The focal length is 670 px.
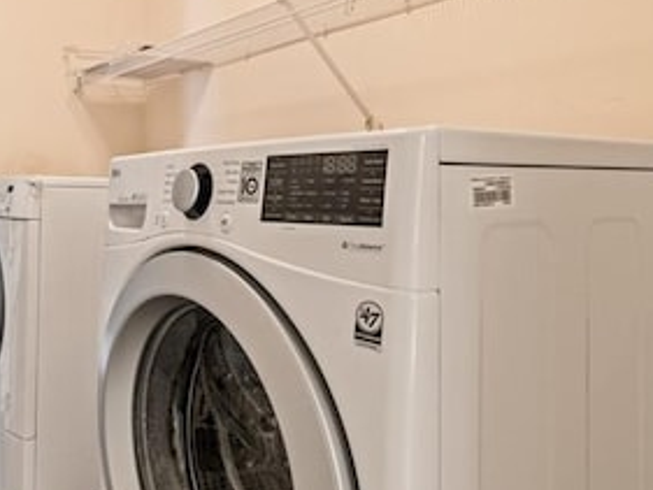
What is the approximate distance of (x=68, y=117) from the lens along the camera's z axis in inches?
90.9

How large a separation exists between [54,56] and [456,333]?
6.71ft

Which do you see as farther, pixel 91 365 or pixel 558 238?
pixel 91 365

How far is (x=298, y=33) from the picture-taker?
1.82 m

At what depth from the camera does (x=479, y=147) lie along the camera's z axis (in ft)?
2.43

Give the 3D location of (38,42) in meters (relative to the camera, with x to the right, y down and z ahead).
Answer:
(-1.03, -0.73, 2.21)

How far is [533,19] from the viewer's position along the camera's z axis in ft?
4.59

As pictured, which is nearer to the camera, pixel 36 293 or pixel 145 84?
pixel 36 293

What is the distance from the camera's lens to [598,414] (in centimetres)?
91

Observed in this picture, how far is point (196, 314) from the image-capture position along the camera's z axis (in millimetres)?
1025

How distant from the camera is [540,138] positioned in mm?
807

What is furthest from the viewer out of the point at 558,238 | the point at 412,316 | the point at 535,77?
the point at 535,77

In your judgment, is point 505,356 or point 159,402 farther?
point 159,402

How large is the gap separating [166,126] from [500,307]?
189 cm

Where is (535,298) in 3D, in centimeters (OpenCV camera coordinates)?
(22, 6, 81)

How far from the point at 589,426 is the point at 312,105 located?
1.16m

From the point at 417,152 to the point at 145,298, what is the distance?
1.67 feet

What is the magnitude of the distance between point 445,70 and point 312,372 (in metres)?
0.96

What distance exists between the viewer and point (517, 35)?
4.67 ft

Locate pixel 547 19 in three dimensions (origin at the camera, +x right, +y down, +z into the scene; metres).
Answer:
(0.40, -0.43, 1.38)

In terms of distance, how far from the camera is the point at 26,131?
7.20ft

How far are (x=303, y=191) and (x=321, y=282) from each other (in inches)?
4.4

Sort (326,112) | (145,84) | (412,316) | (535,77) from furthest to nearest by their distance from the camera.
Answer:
(145,84)
(326,112)
(535,77)
(412,316)
